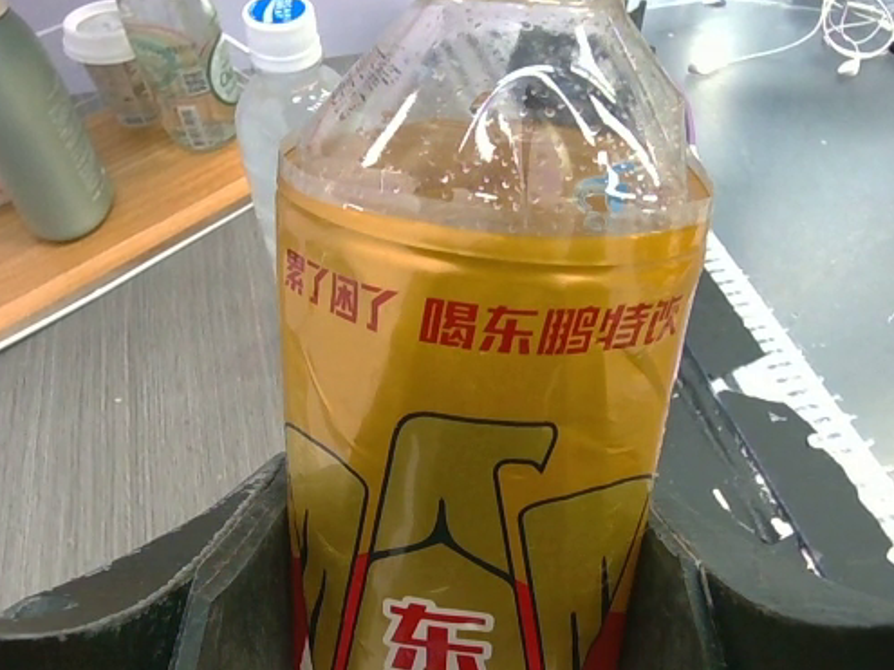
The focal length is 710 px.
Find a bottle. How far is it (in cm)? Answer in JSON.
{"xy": [8, 94], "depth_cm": 41.8}
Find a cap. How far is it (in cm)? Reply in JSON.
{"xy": [284, 46], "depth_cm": 29.7}
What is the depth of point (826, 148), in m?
0.575
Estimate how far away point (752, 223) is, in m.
0.523
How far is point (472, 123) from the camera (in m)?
0.080
